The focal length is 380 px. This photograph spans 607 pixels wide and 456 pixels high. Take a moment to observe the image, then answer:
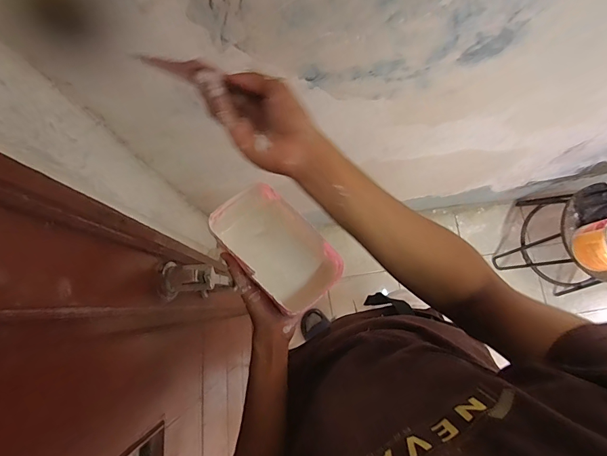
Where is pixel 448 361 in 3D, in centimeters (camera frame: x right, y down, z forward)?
(13.5, 12.4, 35.1)

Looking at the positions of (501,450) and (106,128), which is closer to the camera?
(501,450)

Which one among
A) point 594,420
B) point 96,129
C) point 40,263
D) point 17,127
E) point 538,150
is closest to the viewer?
point 594,420

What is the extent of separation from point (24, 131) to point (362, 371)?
463mm

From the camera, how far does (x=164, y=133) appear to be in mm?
782

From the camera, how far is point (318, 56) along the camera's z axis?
0.517m

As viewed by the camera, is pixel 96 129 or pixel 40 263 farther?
pixel 96 129

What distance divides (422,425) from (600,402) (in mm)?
118

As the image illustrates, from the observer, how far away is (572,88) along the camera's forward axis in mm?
770

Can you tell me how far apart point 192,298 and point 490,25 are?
62.4 cm

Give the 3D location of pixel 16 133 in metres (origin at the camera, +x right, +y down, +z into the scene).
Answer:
(-0.313, -0.103, 0.429)

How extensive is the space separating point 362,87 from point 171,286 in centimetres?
41.8

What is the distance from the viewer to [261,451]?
45.1 centimetres

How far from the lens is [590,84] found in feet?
2.489

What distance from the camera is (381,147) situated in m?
0.899

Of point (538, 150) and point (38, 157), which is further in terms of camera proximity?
point (538, 150)

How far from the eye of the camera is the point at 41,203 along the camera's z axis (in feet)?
0.898

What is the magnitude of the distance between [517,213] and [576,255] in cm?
43.5

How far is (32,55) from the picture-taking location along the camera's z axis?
473 millimetres

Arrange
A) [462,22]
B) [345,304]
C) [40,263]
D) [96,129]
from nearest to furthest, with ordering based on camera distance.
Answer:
[40,263]
[462,22]
[96,129]
[345,304]

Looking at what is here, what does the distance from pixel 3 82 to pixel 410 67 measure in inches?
20.19

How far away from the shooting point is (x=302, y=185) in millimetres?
396

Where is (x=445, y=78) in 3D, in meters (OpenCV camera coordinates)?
(0.232, -0.243, 0.616)
